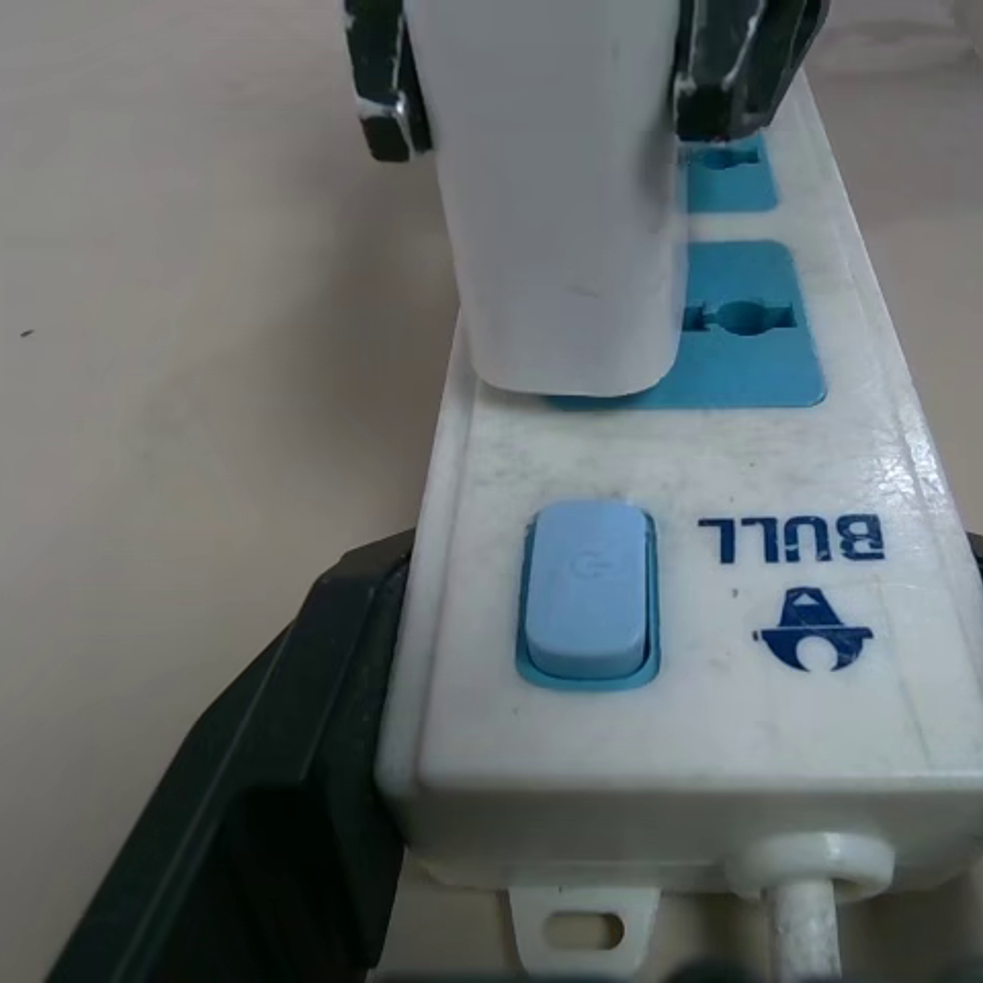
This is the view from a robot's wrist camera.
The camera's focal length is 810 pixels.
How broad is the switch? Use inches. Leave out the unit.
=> 0.5
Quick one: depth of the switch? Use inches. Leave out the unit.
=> 2.9
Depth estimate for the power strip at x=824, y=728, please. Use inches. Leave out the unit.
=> 2.7
